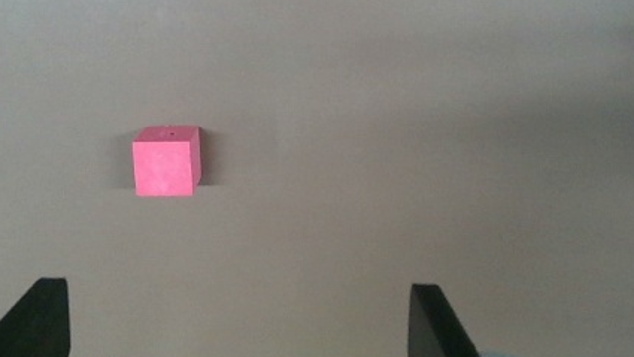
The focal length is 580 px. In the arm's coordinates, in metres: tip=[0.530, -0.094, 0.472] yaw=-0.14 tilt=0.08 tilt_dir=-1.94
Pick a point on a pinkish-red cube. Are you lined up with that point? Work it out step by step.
Pinkish-red cube: pixel (167, 157)
Going straight down, the gripper lands at: (274, 84)
Error right in the image ≈ -0.109 m
Error up in the image ≈ -0.065 m
Image right, in the arm's axes = (cos(yaw), sin(yaw)) = (cos(-0.14), sin(-0.14)) = (0.990, -0.140)
Image up, in the arm's axes = (-sin(yaw), cos(yaw)) = (0.140, 0.990)
Move = error right × image right + error up × image up = -0.109 × (0.990, -0.140) + (-0.065) × (0.140, 0.990) = (-0.117, -0.049) m
New position = tip + move = (0.530, -0.094) + (-0.117, -0.049) = (0.413, -0.143) m
Distance to move = √((-0.117)² + (-0.049)²) = 0.127 m
Lined up (within 0.02 m)? 0.127 ≥ 0.02, so no
